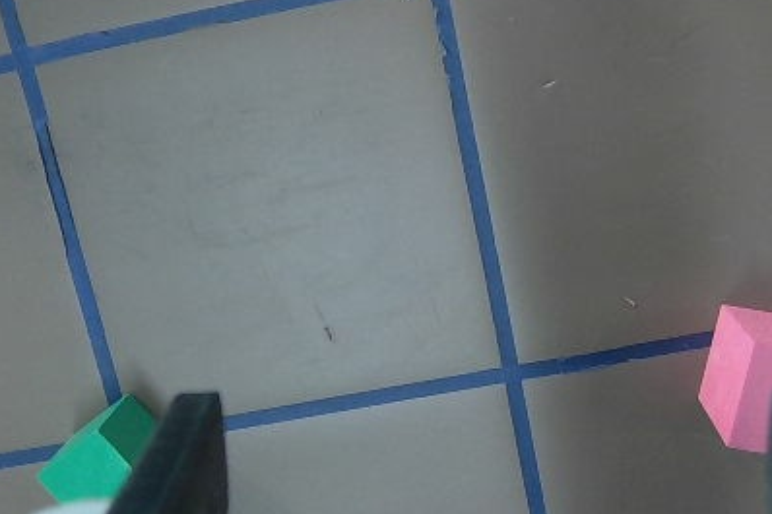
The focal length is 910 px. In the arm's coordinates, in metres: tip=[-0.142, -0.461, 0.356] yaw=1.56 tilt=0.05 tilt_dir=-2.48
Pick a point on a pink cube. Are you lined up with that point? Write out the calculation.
Pink cube: pixel (761, 353)
Where the gripper would land: (484, 146)
Gap right in the picture ≈ 0.139 m
Gap up in the picture ≈ -0.099 m
Picture right, in the arm's axes = (cos(yaw), sin(yaw)) = (cos(1.56), sin(1.56)) = (0.011, 1.000)
Picture up, in the arm's axes = (-sin(yaw), cos(yaw)) = (-1.000, 0.011)
Move = gap right · picture right + gap up · picture up = 0.139 · (0.011, 1.000) + (-0.099) · (-1.000, 0.011) = (0.101, 0.138) m
Goal = tip + move = (-0.142, -0.461) + (0.101, 0.138) = (-0.041, -0.323) m
Length of the move = √(0.101² + 0.138²) = 0.171 m
Lined up (within 0.02 m)? 0.171 ≥ 0.02, so no
